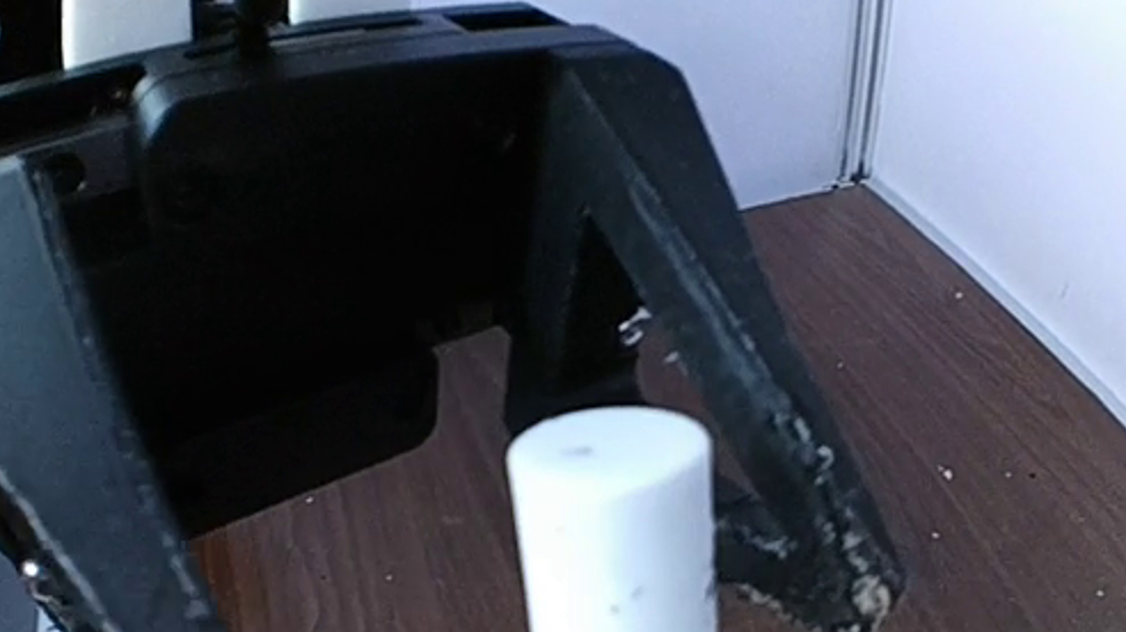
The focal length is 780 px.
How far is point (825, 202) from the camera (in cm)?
76.9
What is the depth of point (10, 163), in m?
0.055
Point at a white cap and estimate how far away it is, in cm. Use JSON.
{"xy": [609, 484], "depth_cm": 5.3}
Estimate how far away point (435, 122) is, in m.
0.094
